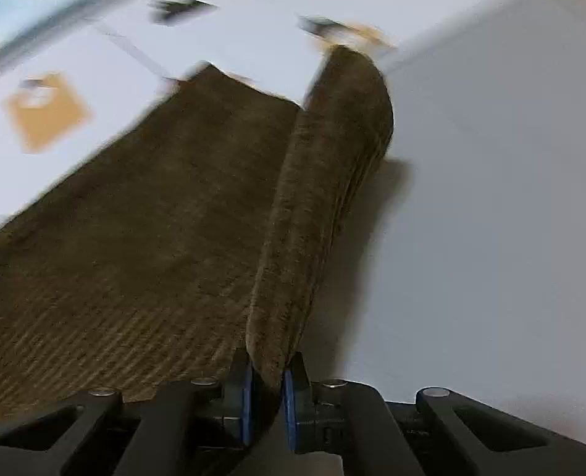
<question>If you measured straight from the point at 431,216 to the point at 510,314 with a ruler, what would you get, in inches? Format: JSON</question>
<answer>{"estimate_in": 2.7}</answer>
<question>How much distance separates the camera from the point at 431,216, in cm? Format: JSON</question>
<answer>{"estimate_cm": 24.2}</answer>
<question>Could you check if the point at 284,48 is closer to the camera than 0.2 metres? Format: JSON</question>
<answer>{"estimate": false}</answer>
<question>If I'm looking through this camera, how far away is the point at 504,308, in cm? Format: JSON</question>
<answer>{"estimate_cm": 20.6}</answer>
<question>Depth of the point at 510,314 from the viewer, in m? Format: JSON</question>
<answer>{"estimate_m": 0.204}</answer>
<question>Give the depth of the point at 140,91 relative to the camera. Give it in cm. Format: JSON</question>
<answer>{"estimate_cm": 34.1}</answer>
